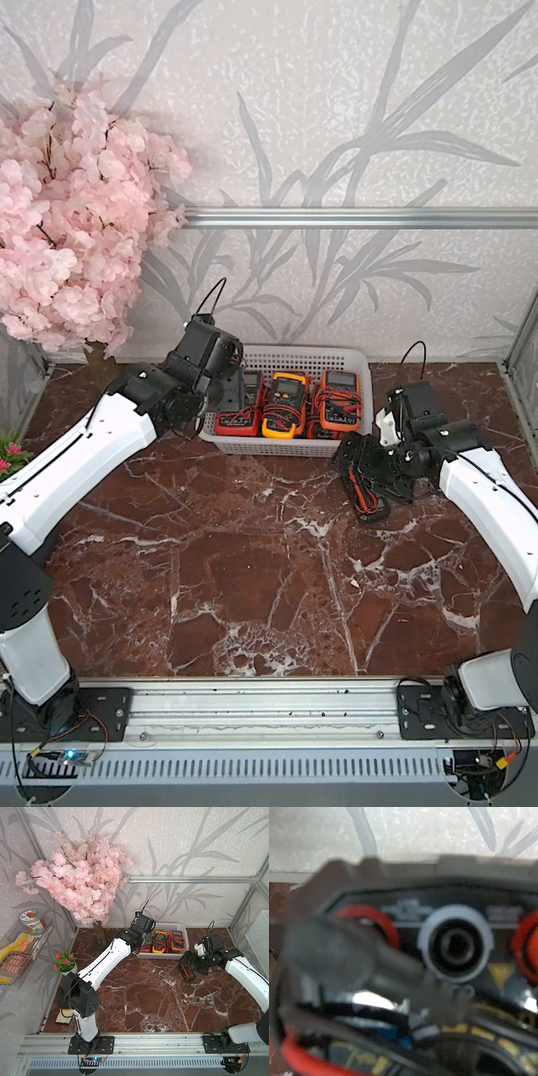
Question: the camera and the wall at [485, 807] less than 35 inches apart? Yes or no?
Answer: Yes

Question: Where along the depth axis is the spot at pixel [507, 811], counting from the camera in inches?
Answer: Approx. 14.5 inches

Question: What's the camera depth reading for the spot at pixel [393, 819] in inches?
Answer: Approx. 16.0 inches

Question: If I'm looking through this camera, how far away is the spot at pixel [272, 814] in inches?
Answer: Approx. 17.0 inches

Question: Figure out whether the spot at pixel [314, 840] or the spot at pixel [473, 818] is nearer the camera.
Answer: The spot at pixel [473, 818]

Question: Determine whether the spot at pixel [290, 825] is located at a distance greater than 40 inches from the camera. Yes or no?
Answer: No

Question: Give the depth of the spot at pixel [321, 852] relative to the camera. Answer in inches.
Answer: Approx. 18.8 inches

